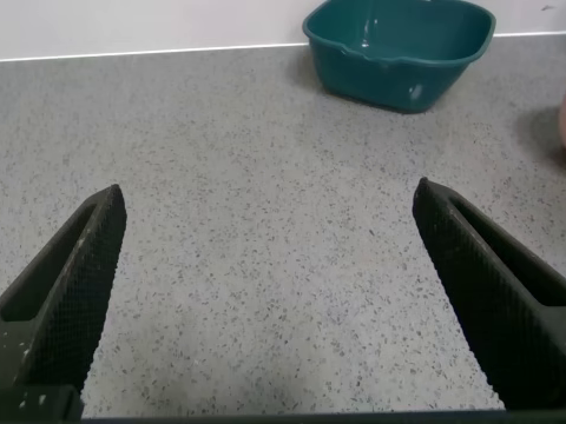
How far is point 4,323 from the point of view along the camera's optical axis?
66 mm

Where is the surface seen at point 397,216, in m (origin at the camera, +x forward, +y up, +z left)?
(0.361, -0.004, -0.103)

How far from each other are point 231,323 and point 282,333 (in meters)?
0.037

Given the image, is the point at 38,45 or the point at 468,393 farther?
the point at 38,45

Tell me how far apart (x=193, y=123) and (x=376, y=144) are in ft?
0.699

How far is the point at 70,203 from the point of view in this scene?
1.135 ft

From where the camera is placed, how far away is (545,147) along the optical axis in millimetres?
446

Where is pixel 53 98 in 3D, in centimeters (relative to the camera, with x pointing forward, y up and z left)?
(47.7, 15.3, 30.8)

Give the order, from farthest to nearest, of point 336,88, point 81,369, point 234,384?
point 336,88 → point 234,384 → point 81,369

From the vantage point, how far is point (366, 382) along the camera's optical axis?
25.3 centimetres

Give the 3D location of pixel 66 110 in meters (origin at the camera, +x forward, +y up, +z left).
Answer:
(0.460, 0.132, 0.278)

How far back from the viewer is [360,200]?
0.372 meters

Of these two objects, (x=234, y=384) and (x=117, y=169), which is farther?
(x=117, y=169)

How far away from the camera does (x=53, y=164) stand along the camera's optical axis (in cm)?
38.4

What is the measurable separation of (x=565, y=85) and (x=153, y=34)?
581 mm

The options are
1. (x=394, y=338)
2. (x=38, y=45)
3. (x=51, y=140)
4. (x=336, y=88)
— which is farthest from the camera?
(x=38, y=45)

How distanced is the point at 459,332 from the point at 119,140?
14.86 inches

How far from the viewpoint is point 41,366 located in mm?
64

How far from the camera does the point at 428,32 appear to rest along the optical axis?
1.801 feet

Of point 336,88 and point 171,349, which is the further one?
point 336,88

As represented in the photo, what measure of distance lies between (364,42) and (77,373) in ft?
1.937

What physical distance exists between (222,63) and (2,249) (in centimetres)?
39.4

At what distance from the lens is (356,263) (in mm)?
320
